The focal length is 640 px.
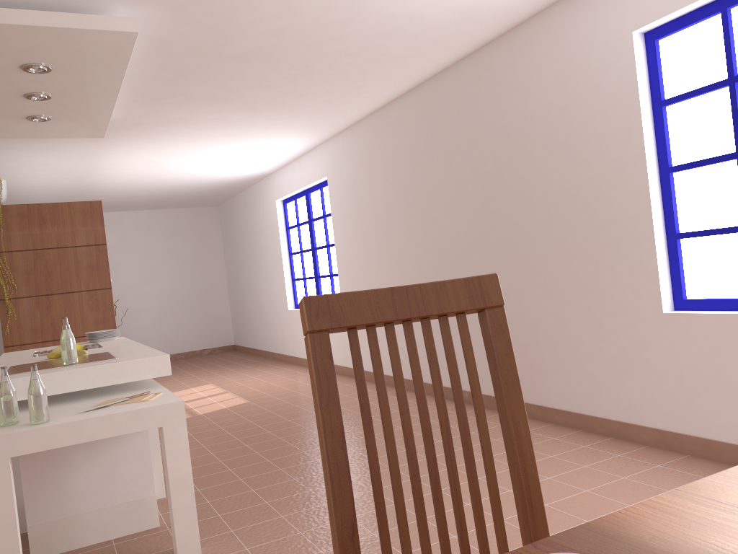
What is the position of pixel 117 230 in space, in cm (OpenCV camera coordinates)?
(-403, -75, 1026)

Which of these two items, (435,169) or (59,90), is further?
(435,169)

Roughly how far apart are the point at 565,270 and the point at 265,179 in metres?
5.58

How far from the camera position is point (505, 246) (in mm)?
4296

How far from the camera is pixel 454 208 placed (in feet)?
15.7

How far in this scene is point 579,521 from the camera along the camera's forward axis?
8.37 feet

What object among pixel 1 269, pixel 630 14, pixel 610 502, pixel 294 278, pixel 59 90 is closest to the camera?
pixel 610 502

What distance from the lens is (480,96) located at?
14.3 feet

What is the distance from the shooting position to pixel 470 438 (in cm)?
100

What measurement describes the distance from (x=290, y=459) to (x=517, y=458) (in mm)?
3116

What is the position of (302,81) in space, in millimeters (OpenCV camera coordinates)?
(-480, -1404, 4603)

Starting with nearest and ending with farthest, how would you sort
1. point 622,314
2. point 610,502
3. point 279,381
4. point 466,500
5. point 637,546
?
point 637,546 → point 610,502 → point 466,500 → point 622,314 → point 279,381

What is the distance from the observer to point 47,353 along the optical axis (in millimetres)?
4237

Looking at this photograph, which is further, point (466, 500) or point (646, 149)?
point (646, 149)

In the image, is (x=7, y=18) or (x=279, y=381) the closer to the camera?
(x=7, y=18)

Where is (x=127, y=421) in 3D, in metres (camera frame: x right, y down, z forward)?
(-0.96, 0.57, 2.54)

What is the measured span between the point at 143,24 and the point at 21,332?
10.8ft

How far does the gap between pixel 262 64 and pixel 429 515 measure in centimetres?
293

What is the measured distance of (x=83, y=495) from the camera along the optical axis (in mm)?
2886

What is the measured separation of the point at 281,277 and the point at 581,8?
566cm

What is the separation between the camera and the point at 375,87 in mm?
4955

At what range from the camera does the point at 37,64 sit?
10.9ft

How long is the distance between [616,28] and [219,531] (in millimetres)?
3157
